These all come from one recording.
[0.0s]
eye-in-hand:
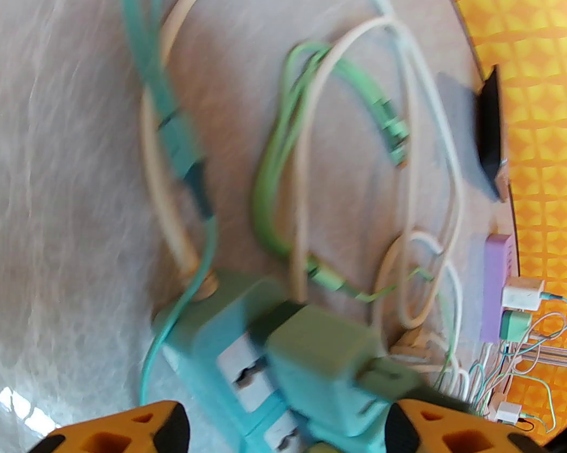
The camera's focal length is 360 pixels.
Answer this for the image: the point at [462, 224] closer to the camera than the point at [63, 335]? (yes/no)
no
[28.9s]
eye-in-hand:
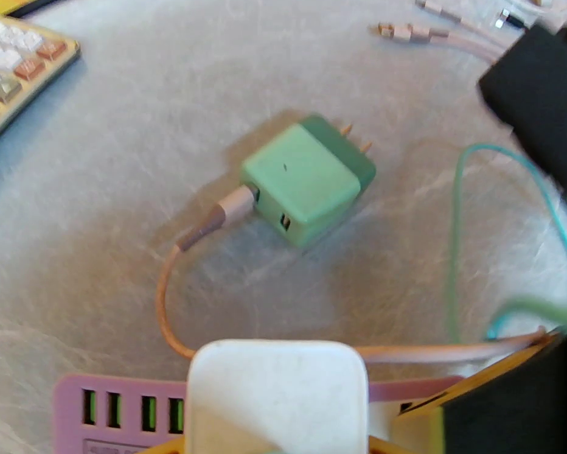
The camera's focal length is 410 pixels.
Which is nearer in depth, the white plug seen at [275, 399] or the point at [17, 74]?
the white plug seen at [275, 399]
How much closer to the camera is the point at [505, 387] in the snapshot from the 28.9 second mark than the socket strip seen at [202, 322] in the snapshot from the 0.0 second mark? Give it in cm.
4.1 cm
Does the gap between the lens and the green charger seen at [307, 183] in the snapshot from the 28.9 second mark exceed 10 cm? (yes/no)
yes
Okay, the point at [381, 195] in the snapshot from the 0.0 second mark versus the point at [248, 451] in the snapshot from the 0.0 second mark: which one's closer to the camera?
the point at [248, 451] in the snapshot from the 0.0 second mark
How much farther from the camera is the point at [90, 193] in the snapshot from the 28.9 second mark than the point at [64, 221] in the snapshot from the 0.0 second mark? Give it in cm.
6.3 cm
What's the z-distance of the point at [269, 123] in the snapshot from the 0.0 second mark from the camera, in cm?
17.9 cm
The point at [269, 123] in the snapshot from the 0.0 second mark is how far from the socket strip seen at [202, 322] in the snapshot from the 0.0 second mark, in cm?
10.5 cm
